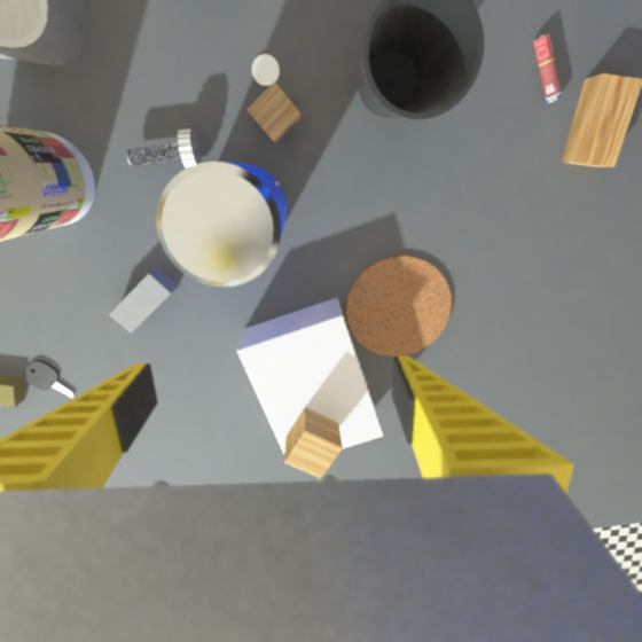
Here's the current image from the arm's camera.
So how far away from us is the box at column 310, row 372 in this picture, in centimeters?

It's about 33.4cm away.

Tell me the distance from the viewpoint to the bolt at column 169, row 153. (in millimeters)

The depth is 299mm.

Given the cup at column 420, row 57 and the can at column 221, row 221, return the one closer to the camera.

Closer: the can

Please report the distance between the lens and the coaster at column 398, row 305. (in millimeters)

Roughly 364mm.

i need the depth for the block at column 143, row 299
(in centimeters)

Roughly 33.2cm from the viewpoint.

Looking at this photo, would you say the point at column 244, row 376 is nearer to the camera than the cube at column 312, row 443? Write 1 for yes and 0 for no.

0

